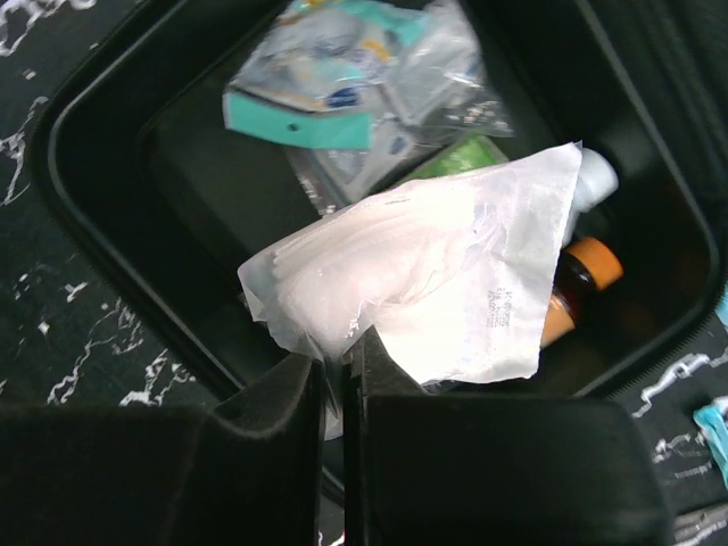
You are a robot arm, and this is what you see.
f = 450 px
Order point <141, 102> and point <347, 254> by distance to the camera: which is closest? point <347, 254>
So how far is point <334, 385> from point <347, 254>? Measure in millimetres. 34 mm
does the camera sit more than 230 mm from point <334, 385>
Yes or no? no
